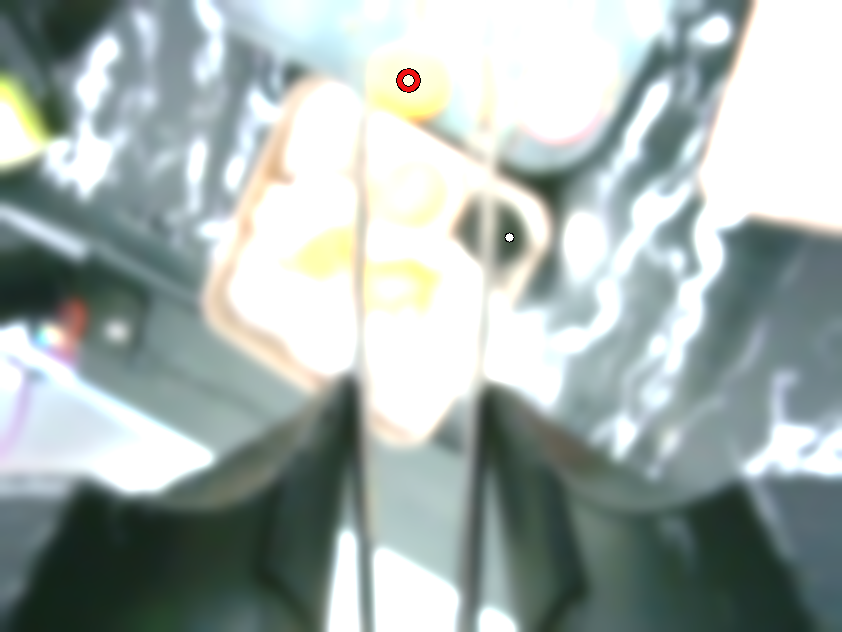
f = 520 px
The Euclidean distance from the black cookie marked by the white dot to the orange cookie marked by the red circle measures 11.8 cm.
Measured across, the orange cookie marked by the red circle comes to 4.5 cm.
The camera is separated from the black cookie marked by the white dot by 33.8 cm.
